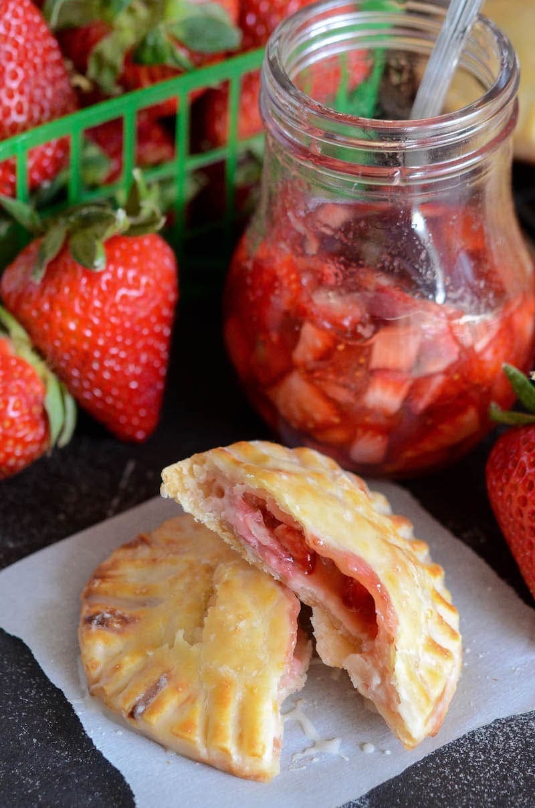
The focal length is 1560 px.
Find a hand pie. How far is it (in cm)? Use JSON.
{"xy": [336, 570], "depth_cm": 34.0}
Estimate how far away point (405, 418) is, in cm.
37.6
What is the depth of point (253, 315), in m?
0.39
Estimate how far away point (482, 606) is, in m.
0.37
